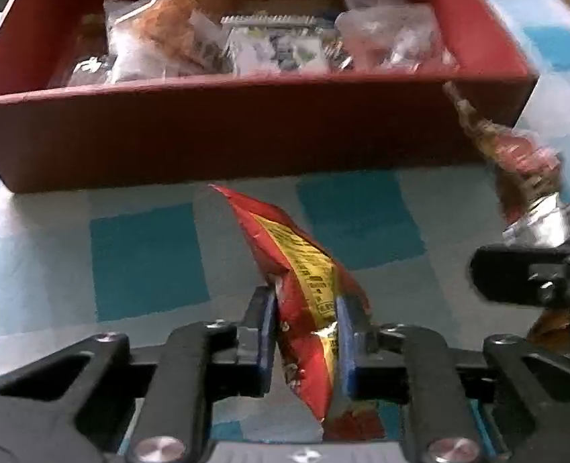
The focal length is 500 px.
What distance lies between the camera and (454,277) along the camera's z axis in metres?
0.243

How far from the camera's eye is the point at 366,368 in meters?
0.098

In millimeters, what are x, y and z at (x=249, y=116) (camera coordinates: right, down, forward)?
(-16, -52, 222)

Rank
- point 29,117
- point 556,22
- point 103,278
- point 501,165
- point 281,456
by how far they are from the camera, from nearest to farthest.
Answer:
point 281,456, point 501,165, point 29,117, point 103,278, point 556,22

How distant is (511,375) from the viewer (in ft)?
0.265

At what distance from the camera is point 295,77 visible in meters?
0.207

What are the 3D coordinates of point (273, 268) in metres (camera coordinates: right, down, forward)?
(-0.003, 0.011, 0.149)

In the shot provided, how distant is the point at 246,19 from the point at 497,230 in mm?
188

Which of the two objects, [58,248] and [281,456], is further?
[58,248]

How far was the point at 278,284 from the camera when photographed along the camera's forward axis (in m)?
0.146

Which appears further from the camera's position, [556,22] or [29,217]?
[556,22]

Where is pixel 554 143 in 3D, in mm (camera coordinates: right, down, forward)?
(177, -55, 291)

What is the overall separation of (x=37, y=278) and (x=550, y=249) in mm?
225

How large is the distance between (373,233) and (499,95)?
0.095 meters

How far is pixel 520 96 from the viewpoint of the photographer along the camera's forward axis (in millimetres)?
228

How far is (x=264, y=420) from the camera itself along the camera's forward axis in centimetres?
20.6

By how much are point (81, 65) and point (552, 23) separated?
1.240ft

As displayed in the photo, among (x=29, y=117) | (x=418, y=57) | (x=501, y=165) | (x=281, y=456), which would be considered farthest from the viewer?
(x=418, y=57)

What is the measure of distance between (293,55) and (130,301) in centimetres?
16.0

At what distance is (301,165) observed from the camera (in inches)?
10.23

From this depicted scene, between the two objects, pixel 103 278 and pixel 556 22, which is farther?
pixel 556 22

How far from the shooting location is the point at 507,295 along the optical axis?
0.147 m

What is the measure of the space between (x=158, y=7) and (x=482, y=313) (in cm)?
23.7
